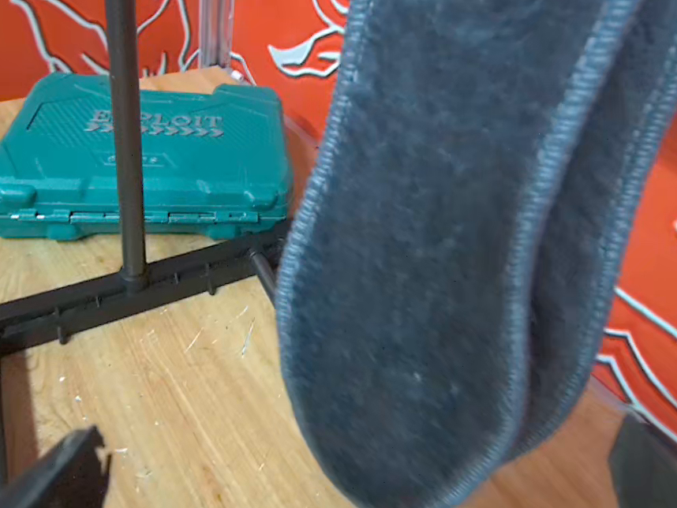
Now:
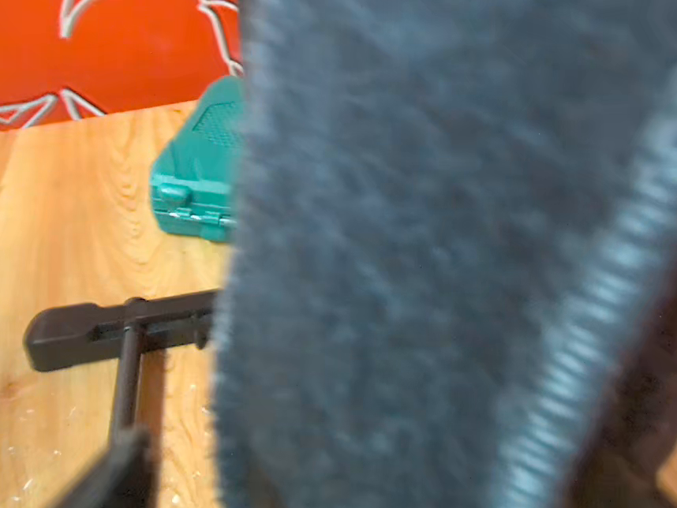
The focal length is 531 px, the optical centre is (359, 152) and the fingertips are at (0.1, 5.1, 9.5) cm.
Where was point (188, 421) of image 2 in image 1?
[63, 410]
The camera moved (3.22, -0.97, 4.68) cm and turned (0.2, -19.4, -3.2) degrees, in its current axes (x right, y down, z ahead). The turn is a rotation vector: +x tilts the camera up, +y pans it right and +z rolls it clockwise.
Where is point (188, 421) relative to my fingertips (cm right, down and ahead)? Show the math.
Same point in image 1: (63, 410)
Lens distortion: small
Without the rotation = (63, 410) rotated by (-0.2, 19.4, 3.2) degrees = (256, 372)
Shift in x = 256 - 188 = 68 px
Pixels from centre = 256 - 359 = -103 px
Depth = (focal length · move right - pixels from centre · move ahead) / shift = (531 · 3.22 - (-103) · 4.68) / 68 = (1709.82 - (-482.04)) / 68 = 2191.86 / 68 = 32.2 cm
Right of the camera ≈ -10.4 cm
Down from the camera ≈ 15.3 cm
From the fingertips = (right, down, depth) - fingertips = (-10.4, 15.3, 32.2) - (0.1, 5.1, 9.5) = (-10.5, 10.2, 22.7) cm
If I closed now, would that point be between the fingertips? no
